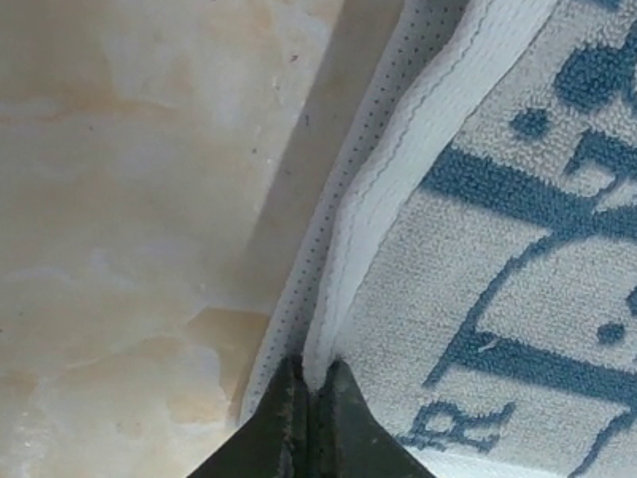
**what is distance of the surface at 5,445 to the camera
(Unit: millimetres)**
141

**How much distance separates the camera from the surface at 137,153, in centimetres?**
12.3

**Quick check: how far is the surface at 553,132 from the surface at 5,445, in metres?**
0.131

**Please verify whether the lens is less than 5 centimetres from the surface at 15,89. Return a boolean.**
False

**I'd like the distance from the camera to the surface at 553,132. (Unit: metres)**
0.140

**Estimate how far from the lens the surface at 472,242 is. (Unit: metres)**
0.148

